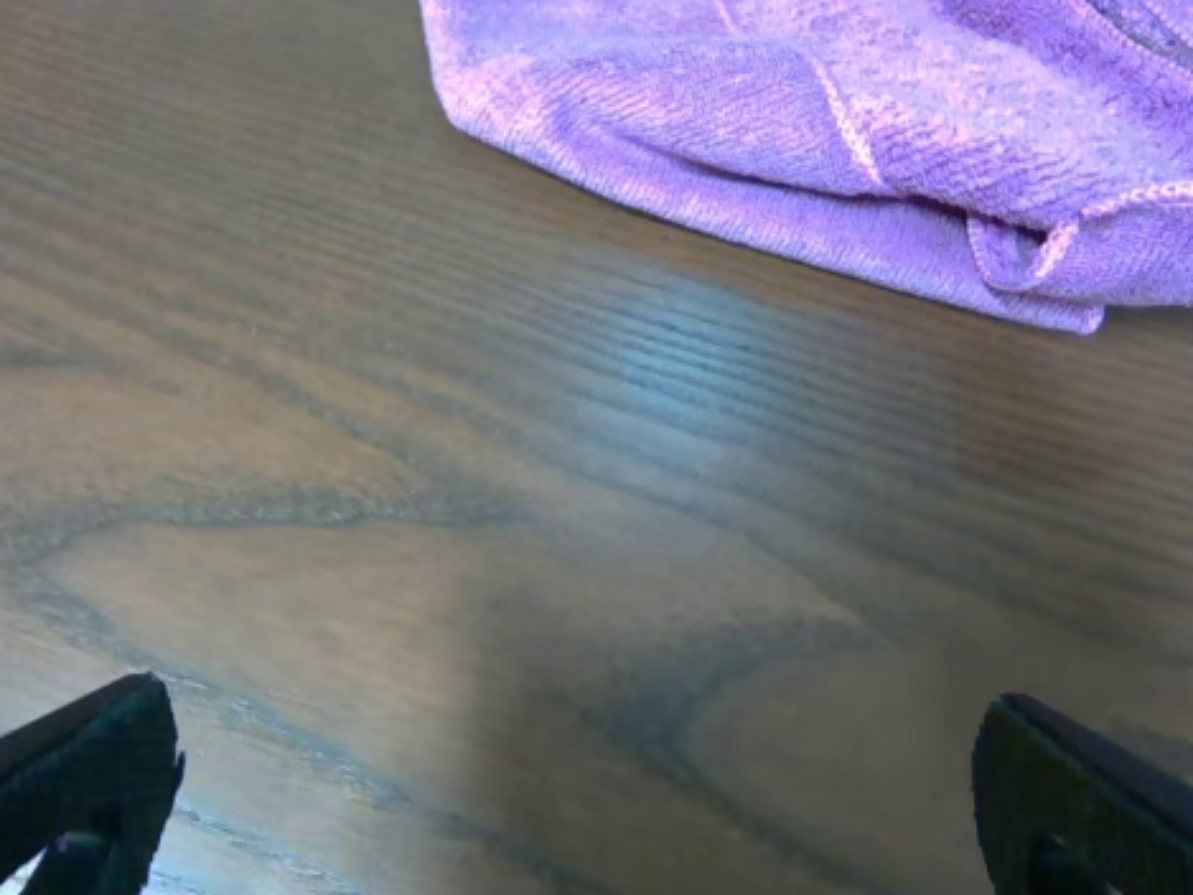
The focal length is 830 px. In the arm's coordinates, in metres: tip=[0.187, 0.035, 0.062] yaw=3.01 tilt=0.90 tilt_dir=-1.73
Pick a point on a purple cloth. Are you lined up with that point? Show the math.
Purple cloth: pixel (980, 151)
Where the gripper would land if it went straight down: (557, 801)
Error right in the image ≈ 0.095 m
Error up in the image ≈ 0.137 m
Image right, in the arm's axes = (cos(yaw), sin(yaw)) = (cos(3.01), sin(3.01)) = (-0.991, 0.131)
Image up, in the arm's axes = (-sin(yaw), cos(yaw)) = (-0.131, -0.991)
Move = error right × image right + error up × image up = 0.095 × (-0.991, 0.131) + 0.137 × (-0.131, -0.991) = (-0.112, -0.123) m
Goal = tip + move = (0.187, 0.035) + (-0.112, -0.123) = (0.075, -0.088) m
Distance to move = √((-0.112)² + (-0.123)²) = 0.166 m
Lined up (within 0.02 m)? 0.166 ≥ 0.02, so no
